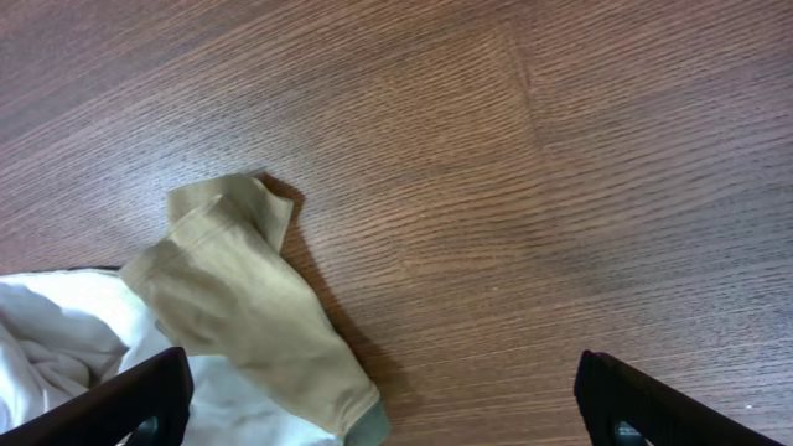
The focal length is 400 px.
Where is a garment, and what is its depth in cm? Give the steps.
Location: (232, 302)
Endpoints: (182, 188), (283, 407)
Span in pixels = sqrt((283 - 182)^2 + (407 - 188)^2) = 241 px
True span ≈ 12.7 cm
Depth = focal length * true span / span in pixels = 400 * 12.7 / 241 = 21.1 cm
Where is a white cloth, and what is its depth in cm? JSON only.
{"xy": [78, 330], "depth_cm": 24.8}
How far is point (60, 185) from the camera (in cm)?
23.7
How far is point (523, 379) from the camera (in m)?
0.196
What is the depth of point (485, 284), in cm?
19.2
